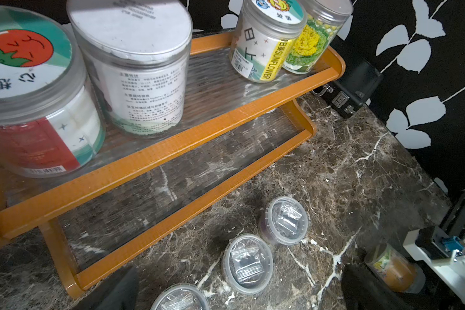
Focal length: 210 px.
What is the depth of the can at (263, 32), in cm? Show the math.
Physical size ≈ 7.5 cm
Endpoints: (238, 20), (291, 47)
Apparent size = √((291 - 238)² + (47 - 20)²) = 59 px
Depth = focal length × physical size / apparent size = 210 × 7.5 / 59 = 26.7 cm
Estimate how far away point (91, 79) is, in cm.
17.0
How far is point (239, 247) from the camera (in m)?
0.294
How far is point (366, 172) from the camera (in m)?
0.525
